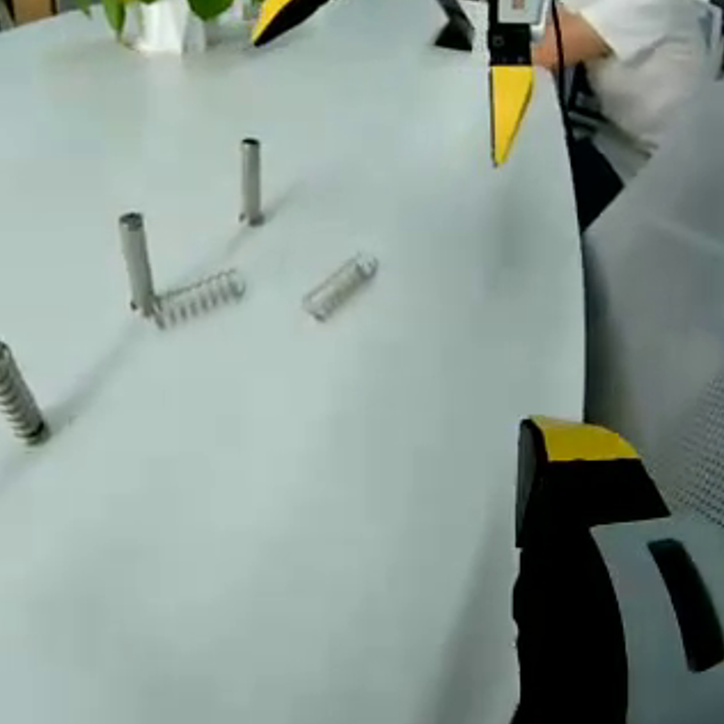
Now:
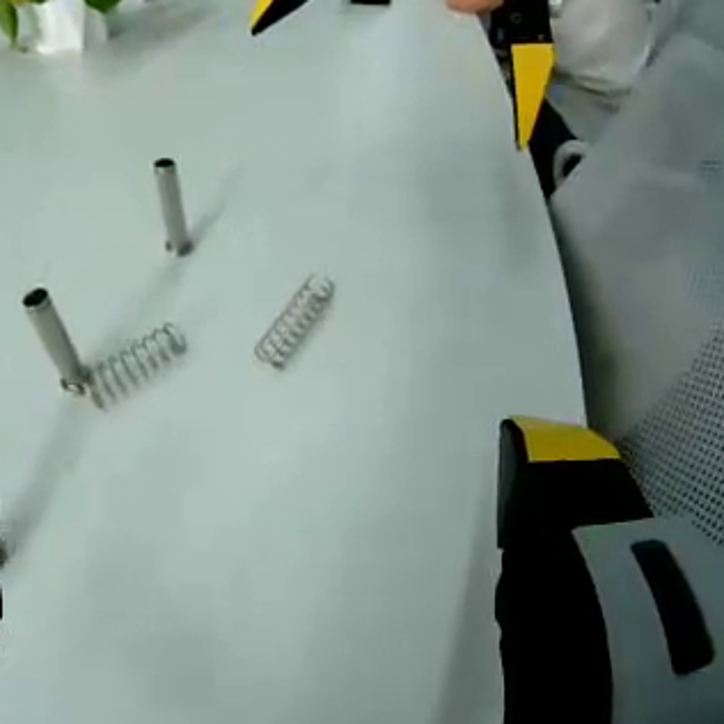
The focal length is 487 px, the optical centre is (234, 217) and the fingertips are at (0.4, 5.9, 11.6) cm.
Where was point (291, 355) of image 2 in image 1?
[332, 312]
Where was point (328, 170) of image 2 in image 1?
[395, 180]
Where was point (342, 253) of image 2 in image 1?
[391, 242]
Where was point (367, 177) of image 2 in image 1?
[427, 189]
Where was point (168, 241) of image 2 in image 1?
[242, 213]
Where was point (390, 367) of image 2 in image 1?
[417, 337]
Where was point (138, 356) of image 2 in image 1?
[202, 291]
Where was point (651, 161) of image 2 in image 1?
[673, 204]
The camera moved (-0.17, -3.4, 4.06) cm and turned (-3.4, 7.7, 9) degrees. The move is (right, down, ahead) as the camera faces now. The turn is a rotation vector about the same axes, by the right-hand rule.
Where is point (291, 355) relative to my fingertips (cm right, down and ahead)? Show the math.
In image 1: (332, 312)
Lens distortion: small
With the camera's turn undone = (332, 312) rotated by (3.4, -7.7, -9) degrees = (276, 270)
Shift in y = 270 - 355 = -85 px
Pixels from centre = 270 - 217 = 53 px
Depth = (focal length * move down - pixels from centre * move ahead) / shift = (487 * (-3.4) - 53 * 4.06) / (-85) = (-1655.8 - 215.18) / (-85) = -1870.98 / (-85) = 22.0 cm
Right of the camera: about 2.6 cm
Down from the camera: about 6.5 cm
Offset = (right, down, depth) - fingertips = (2.6, 6.5, 22.0) - (0.4, 5.9, 11.6) = (2.2, 0.6, 10.4) cm
Between the fingers? no
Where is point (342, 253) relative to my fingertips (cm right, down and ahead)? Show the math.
In image 1: (391, 242)
Lens distortion: small
With the camera's turn undone = (391, 242) rotated by (3.4, -7.7, -9) degrees = (321, 194)
Shift in y = 194 - 253 = -59 px
Pixels from centre = 194 - 217 = -23 px
Depth = (focal length * move down - pixels from centre * move ahead) / shift = (487 * (-3.4) - (-23) * 4.06) / (-59) = (-1655.8 - (-93.38)) / (-59) = -1562.42 / (-59) = 26.5 cm
Right of the camera = (x - centre x) * depth / focal length = (342 - 234) * 26.5 / 487 = 5.9 cm
Down from the camera = (y - centre y) * depth / focal length = (253 - 217) * 26.5 / 487 = 2.0 cm
Offset = (right, down, depth) - fingertips = (5.9, 2.0, 26.5) - (0.4, 5.9, 11.6) = (5.5, -3.9, 14.9) cm
Between the fingers? no
